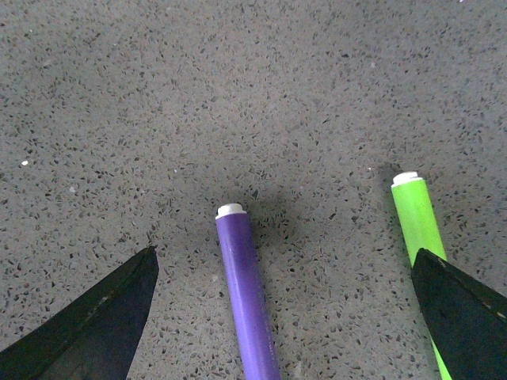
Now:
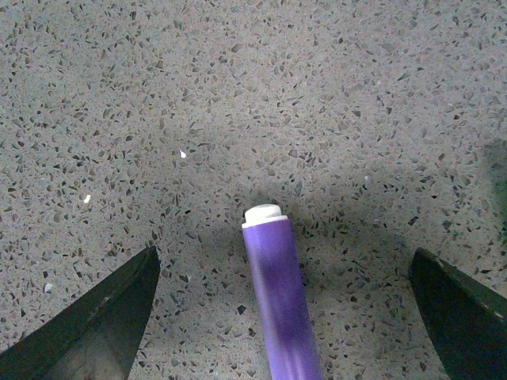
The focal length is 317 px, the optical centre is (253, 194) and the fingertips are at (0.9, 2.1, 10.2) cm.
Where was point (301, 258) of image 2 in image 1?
[256, 242]
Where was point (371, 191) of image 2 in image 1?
[304, 196]
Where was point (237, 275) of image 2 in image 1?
[211, 254]
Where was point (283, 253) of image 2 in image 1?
[244, 237]
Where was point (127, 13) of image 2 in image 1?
[137, 73]
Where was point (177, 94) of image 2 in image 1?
[172, 129]
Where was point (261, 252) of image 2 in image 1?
[228, 235]
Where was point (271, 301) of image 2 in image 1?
[234, 268]
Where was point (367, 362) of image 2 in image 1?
[301, 313]
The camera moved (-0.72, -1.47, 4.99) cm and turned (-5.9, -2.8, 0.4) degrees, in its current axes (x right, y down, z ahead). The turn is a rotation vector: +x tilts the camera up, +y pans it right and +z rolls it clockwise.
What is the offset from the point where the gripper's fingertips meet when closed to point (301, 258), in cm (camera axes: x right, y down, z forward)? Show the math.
In image 1: (256, 242)
Lens distortion: small
Corrected for the turn = (256, 242) rotated by (5.9, 2.8, -0.4) degrees = (272, 209)
Disparity in y = 209 − 258 = -49 px
Pixels from centre = 209 − 194 = 15 px
Depth = (focal length × move down − pixels from centre × move ahead) / disparity = (317 × (-1.47) − 15 × 4.99) / (-49) = (-465.99 − 74.85) / (-49) = -540.84 / (-49) = 11.0 cm
Right of the camera = (x − centre x) × depth / focal length = (301 − 253) × 11.0 / 317 = 1.7 cm
Down from the camera = (y − centre y) × depth / focal length = (258 − 194) × 11.0 / 317 = 2.2 cm
Offset = (right, down, depth) − fingertips = (1.7, 2.2, 11.0) − (0.9, 2.1, 10.2) = (0.8, 0.1, 0.8) cm
Between the fingers? maybe
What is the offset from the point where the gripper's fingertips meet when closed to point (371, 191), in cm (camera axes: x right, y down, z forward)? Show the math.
In image 1: (304, 196)
Lens distortion: small
Corrected for the turn = (304, 196) rotated by (5.9, 2.8, -0.4) degrees = (320, 163)
Disparity in x = 320 − 371 = -51 px
Pixels from centre = 320 − 253 = 67 px
Depth = (focal length × move right − pixels from centre × move ahead) / disparity = (317 × (-0.72) − 67 × 4.99) / (-51) = (-228.24 − 334.33) / (-51) = -562.57 / (-51) = 11.0 cm
Right of the camera = (x − centre x) × depth / focal length = (371 − 253) × 11.0 / 317 = 4.1 cm
Down from the camera = (y − centre y) × depth / focal length = (191 − 194) × 11.0 / 317 = -0.1 cm
Offset = (right, down, depth) − fingertips = (4.1, -0.1, 11.0) − (0.9, 2.1, 10.2) = (3.2, -2.2, 0.8) cm
Between the fingers? no
